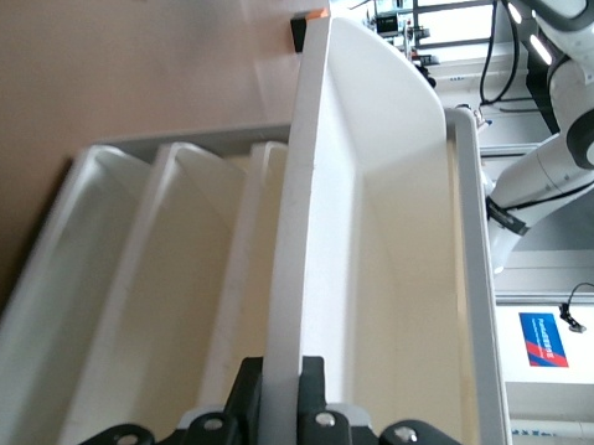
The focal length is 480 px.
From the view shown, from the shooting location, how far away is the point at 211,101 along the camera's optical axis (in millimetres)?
588

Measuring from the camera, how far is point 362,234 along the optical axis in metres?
0.299

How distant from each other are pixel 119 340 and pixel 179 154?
12.8 centimetres

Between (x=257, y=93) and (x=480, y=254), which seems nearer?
(x=480, y=254)

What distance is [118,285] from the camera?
0.921 feet

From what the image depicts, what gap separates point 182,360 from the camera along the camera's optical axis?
0.300m

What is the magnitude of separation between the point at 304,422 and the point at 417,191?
21.9cm

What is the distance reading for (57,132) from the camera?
34.3 cm

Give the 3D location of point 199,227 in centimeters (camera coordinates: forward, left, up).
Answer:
(34.3, 6.9, -0.3)

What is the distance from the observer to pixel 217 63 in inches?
23.93

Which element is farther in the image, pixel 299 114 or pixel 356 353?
pixel 356 353

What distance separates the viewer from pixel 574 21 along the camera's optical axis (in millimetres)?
464

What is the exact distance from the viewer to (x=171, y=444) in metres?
0.119

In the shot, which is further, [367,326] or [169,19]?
[169,19]

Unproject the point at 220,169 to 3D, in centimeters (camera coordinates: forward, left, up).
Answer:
(34.4, 5.5, 3.8)

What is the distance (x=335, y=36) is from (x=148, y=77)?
27.5cm

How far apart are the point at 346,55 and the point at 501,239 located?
2.214 ft
